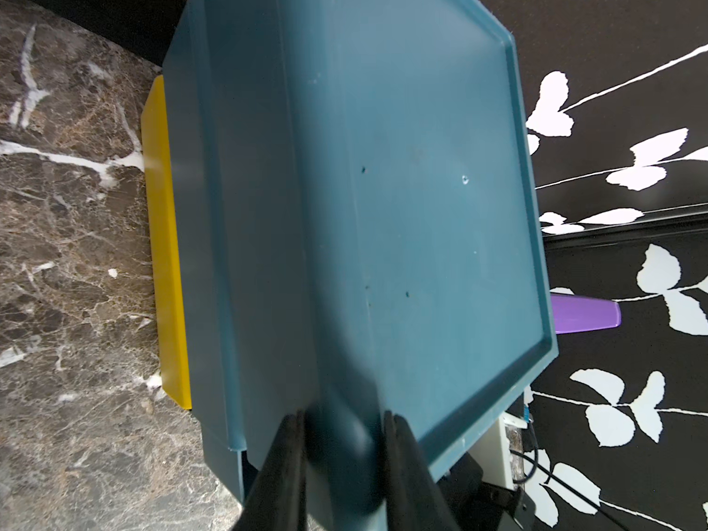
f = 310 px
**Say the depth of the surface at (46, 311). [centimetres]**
21.0 centimeters

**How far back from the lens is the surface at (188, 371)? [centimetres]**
20.4 centimeters

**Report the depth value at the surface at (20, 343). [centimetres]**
20.1 centimeters

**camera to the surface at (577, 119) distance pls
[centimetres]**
35.6 centimeters

